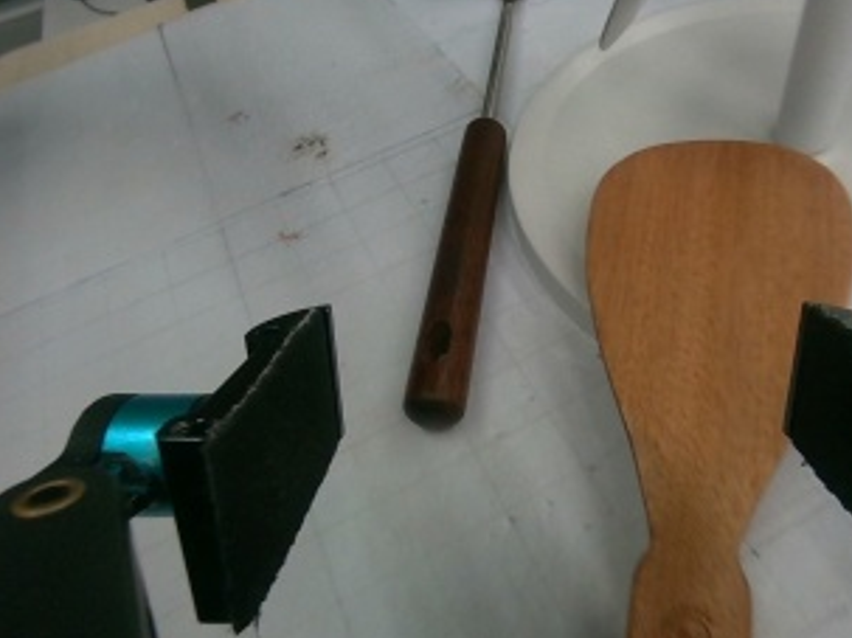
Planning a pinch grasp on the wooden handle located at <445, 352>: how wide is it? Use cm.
1.6 centimeters
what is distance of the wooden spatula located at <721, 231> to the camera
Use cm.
17.9 centimeters
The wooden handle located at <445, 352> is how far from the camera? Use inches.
6.9 inches
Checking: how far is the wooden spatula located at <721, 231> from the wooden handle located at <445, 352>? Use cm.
8.8 centimeters
